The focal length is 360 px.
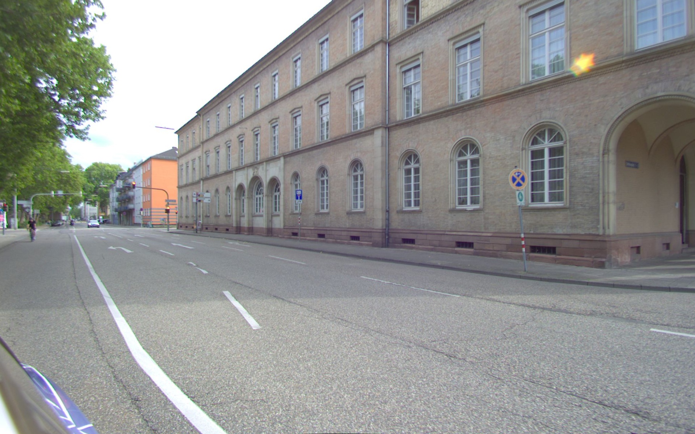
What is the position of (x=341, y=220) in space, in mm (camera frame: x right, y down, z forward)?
(-18, 241, 20494)

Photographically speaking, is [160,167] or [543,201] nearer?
[543,201]

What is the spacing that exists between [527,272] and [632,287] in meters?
2.38

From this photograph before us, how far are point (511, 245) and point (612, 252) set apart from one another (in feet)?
9.72

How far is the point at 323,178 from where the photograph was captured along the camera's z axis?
22.3 m

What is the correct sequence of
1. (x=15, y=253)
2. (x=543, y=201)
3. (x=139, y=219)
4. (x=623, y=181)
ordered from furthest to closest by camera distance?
(x=139, y=219) → (x=15, y=253) → (x=543, y=201) → (x=623, y=181)

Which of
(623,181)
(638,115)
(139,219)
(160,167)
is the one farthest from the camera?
(139,219)

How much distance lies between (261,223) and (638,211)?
2414 centimetres

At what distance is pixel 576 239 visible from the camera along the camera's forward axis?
11.3 m

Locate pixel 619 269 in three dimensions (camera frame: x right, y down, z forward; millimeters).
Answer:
(7956, 1491, 10353)

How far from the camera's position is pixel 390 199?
17836 mm

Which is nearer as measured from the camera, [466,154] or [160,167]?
[466,154]

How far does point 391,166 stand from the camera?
17.8m

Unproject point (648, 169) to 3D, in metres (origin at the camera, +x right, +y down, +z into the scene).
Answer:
(10.60, -1.55, 12.52)

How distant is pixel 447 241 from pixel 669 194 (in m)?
8.34

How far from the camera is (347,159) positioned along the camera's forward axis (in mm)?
20196

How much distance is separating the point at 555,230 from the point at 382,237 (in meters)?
7.75

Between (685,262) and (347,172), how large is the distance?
14237 mm

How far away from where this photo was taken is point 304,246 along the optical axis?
793 inches

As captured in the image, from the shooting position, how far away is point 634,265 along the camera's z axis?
1095 cm

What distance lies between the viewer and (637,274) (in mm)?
9429

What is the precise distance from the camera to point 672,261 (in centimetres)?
1205

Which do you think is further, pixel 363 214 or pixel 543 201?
pixel 363 214
